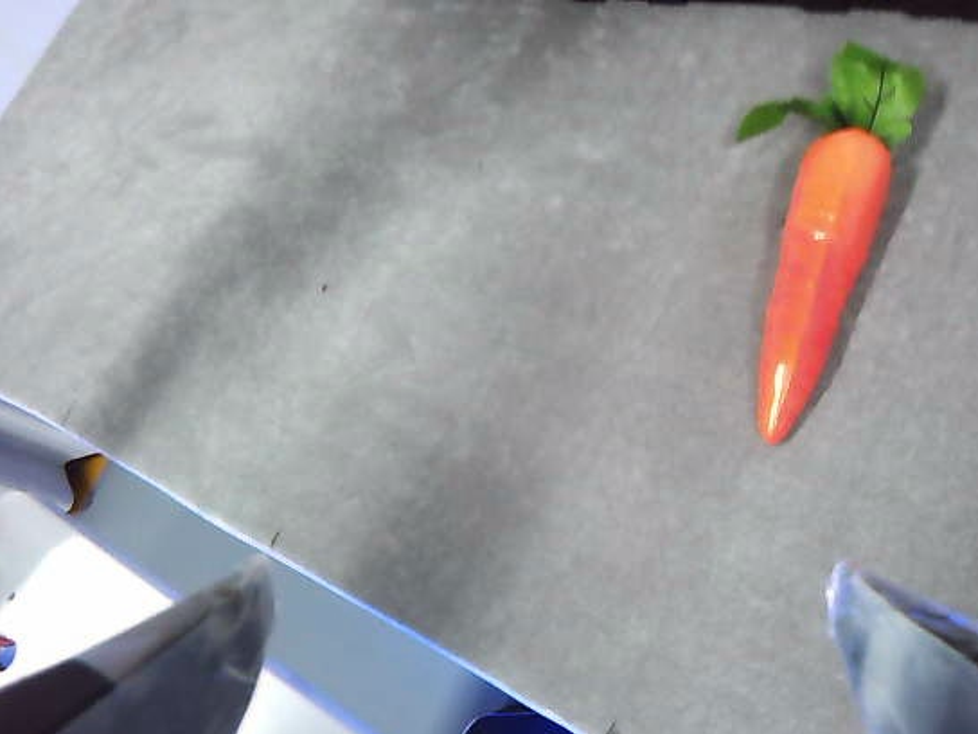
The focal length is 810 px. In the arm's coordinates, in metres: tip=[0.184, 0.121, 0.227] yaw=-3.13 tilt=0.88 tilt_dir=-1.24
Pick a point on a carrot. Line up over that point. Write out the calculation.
Carrot: at (822, 254)
Going straight down, the gripper lands at: (754, 727)
Error right in the picture ≈ 0.052 m
Error up in the picture ≈ 0.186 m
Picture right, in the arm's axes = (cos(yaw), sin(yaw)) = (cos(-3.13), sin(-3.13)) = (-1.000, -0.012)
Picture up, in the arm's axes = (-sin(yaw), cos(yaw)) = (0.012, -1.000)
Move = error right × picture right + error up × picture up = 0.052 × (-1.000, -0.012) + 0.186 × (0.012, -1.000) = (-0.050, -0.187) m
Goal = tip + move = (0.184, 0.121) + (-0.050, -0.187) = (0.134, -0.066) m
Length of the move = √((-0.050)² + (-0.187)²) = 0.194 m
Lined up already (within 0.02 m)? 0.194 ≥ 0.02, so no
